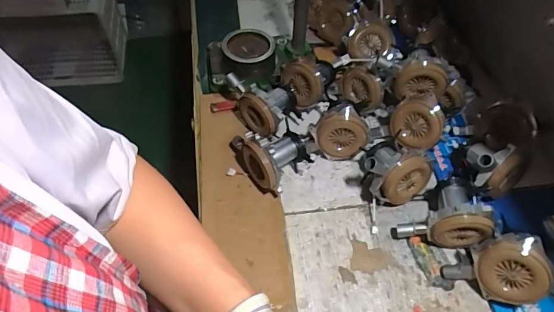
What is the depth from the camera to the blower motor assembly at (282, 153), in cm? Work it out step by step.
Opposite edges: (240, 149), (317, 149)
True size parallel to the image plane ≈ 14.7 cm
Size in pixels = 317 - 240 = 77 px
Focal length ≈ 400 px
Depth = focal length × true size / size in pixels = 400 × 14.7 / 77 = 76.4 cm
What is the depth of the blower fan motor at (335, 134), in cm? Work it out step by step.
Opposite edges: (319, 150), (361, 116)
True size parallel to the image plane ≈ 10.6 cm
Size in pixels = √((361 - 319)² + (150 - 116)²) = 54 px
Depth = focal length × true size / size in pixels = 400 × 10.6 / 54 = 78.5 cm
